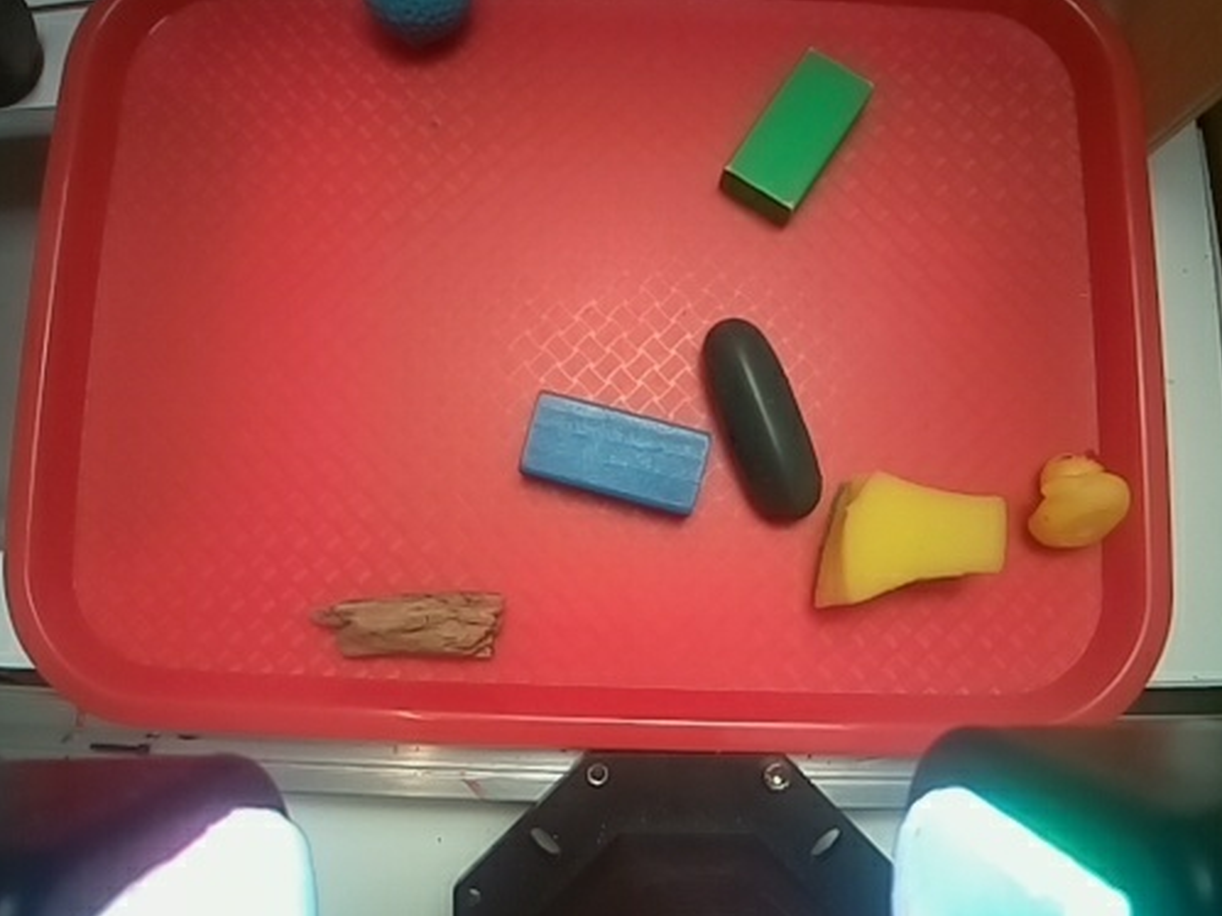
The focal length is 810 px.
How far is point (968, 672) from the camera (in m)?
0.29
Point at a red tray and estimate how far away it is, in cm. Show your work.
Location: (275, 275)
Endpoints: (30, 320), (1160, 358)
Apparent size = √((1160 − 30)² + (358 − 320)²) = 1131 px
Real size ≈ 41.8 cm
Depth = focal length × real size / apparent size = 810 × 41.8 / 1131 = 29.9 cm
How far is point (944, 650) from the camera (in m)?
0.29
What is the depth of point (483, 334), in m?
0.30
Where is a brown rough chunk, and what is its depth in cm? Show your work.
Location: (415, 625)
Endpoints: (319, 625), (500, 625)
Apparent size = 500 − 319 = 181 px
Real size ≈ 6.6 cm
Depth = focal length × real size / apparent size = 810 × 6.6 / 181 = 29.5 cm
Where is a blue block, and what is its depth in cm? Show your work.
Location: (618, 451)
Endpoints: (530, 431), (702, 477)
Apparent size = √((702 − 530)² + (477 − 431)²) = 178 px
Real size ≈ 6.3 cm
Depth = focal length × real size / apparent size = 810 × 6.3 / 178 = 28.7 cm
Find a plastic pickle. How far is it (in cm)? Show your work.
Location: (760, 417)
Endpoints: (721, 321), (798, 519)
Apparent size = √((798 − 721)² + (519 − 321)²) = 212 px
Real size ≈ 7.4 cm
Depth = focal length × real size / apparent size = 810 × 7.4 / 212 = 28.3 cm
